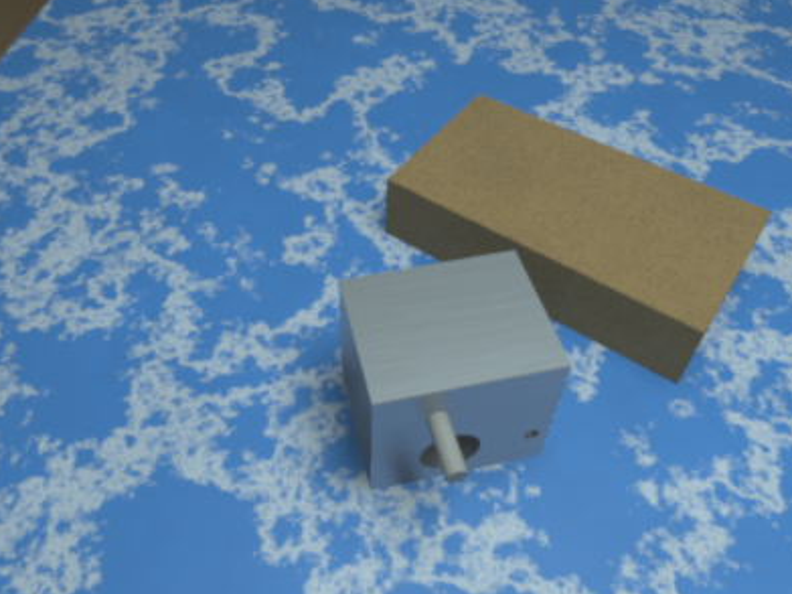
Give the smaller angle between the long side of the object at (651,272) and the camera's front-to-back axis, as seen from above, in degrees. 57 degrees
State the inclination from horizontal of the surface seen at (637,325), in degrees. 90 degrees
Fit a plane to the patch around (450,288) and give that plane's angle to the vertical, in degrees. 90 degrees
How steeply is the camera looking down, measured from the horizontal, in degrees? 50 degrees
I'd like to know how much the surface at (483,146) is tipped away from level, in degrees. 0 degrees
